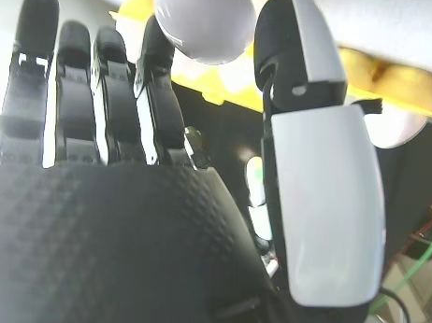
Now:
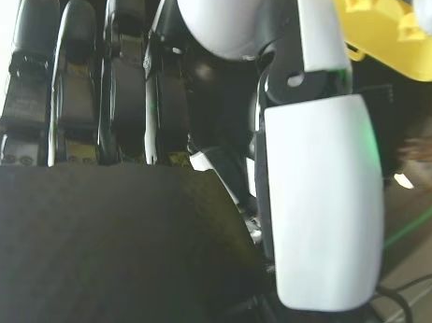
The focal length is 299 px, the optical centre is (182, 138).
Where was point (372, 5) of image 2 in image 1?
hidden
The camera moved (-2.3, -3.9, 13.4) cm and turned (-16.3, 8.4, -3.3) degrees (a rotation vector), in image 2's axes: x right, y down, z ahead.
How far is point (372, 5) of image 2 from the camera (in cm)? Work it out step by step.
Same point in image 1: hidden, so can't triangulate
Depth ~ 20.1 cm
